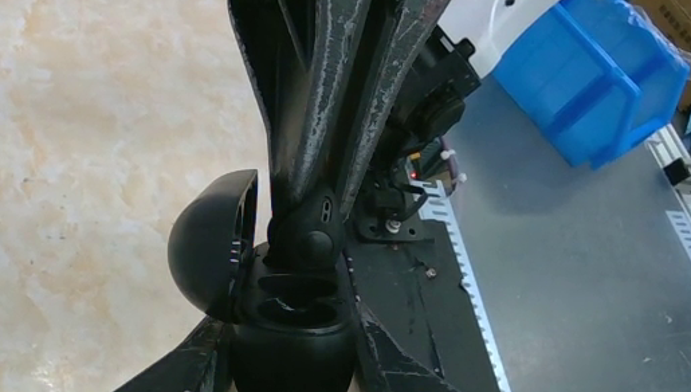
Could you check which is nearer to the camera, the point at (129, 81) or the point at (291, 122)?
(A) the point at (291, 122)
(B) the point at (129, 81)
A
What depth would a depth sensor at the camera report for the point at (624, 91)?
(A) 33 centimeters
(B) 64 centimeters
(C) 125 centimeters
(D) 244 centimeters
B
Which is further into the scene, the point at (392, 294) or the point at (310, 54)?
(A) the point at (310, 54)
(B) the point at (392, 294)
B
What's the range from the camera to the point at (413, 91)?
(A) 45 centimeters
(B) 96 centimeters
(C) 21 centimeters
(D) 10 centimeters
A
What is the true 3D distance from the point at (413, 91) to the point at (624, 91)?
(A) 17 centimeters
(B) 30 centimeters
B
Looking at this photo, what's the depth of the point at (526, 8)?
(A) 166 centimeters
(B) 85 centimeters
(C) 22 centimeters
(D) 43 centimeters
D
